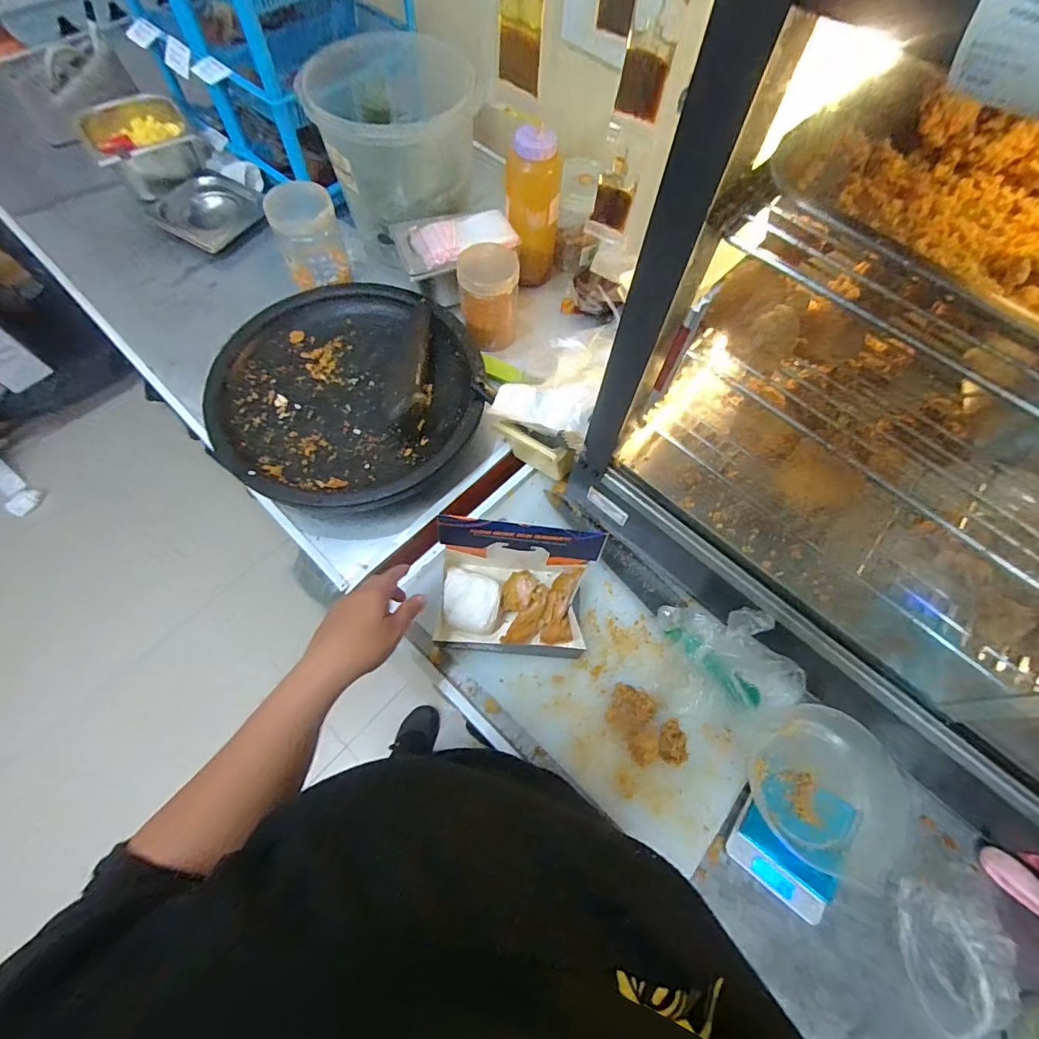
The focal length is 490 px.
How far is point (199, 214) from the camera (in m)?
0.88
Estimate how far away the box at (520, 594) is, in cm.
56.1
